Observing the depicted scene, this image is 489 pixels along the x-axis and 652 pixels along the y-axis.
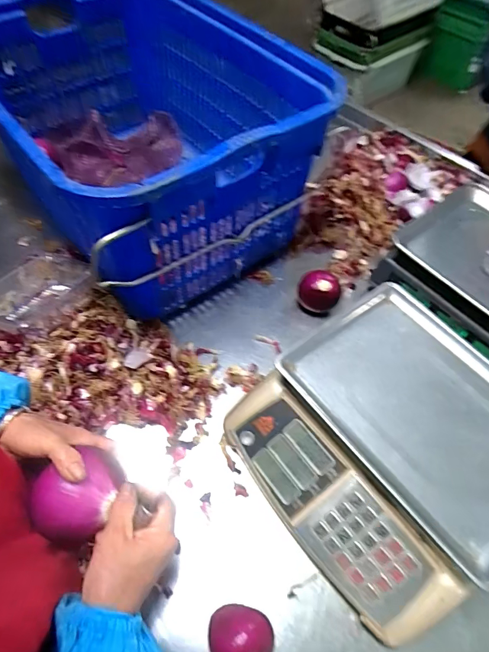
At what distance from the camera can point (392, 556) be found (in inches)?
17.96

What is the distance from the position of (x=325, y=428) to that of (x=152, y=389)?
0.264 meters

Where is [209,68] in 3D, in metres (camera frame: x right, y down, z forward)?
(-0.069, -0.492, 0.802)

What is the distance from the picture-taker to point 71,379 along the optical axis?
576mm

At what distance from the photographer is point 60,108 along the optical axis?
2.753 feet

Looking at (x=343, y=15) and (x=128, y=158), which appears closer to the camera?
(x=128, y=158)

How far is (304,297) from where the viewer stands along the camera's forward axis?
69.6cm

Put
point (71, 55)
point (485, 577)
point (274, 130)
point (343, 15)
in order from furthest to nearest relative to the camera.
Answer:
point (343, 15) > point (71, 55) > point (274, 130) > point (485, 577)

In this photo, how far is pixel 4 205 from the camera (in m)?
0.832

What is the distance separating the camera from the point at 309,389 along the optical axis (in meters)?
0.522

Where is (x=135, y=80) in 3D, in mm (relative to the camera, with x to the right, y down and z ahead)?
(-234, -520, 881)

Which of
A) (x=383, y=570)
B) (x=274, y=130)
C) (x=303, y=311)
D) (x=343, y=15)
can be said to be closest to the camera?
(x=383, y=570)

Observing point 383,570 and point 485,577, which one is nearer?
point 485,577

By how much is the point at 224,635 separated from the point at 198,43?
927 mm

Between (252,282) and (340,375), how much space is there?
0.288m

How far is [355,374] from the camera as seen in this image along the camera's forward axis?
0.543 meters

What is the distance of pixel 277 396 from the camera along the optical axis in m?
0.554

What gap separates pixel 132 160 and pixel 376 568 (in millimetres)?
863

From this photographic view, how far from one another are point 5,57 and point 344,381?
80.9 cm

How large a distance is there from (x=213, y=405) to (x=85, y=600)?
1.139ft

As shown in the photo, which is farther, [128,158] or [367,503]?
[128,158]

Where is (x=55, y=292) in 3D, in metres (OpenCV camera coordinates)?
(-0.333, -0.056, 0.701)

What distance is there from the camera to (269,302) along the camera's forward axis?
0.740 m
